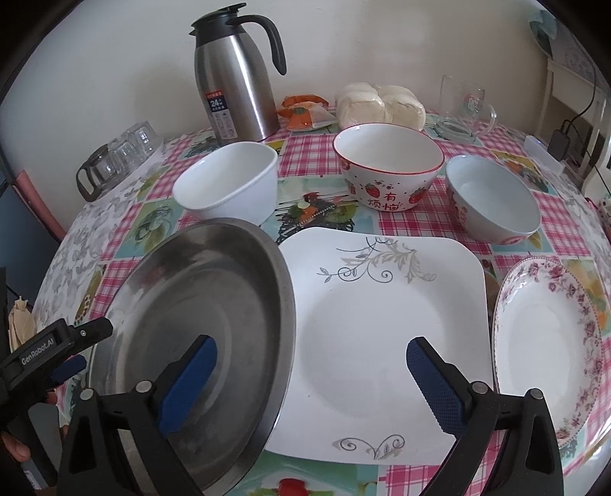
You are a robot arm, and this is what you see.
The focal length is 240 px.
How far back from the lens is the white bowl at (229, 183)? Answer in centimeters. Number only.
27.2
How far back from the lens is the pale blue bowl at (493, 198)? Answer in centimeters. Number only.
19.1
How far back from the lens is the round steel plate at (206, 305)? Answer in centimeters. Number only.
17.9
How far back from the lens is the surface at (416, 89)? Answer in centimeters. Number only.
39.7
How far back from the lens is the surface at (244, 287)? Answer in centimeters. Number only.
17.2
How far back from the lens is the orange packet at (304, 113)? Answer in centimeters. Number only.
33.1
